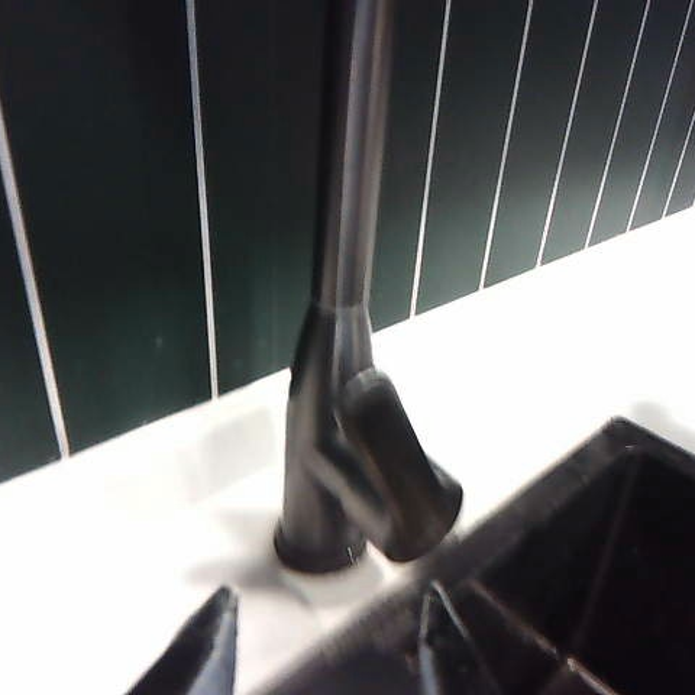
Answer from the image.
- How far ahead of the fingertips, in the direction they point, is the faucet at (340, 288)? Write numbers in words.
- Eighteen centimetres.
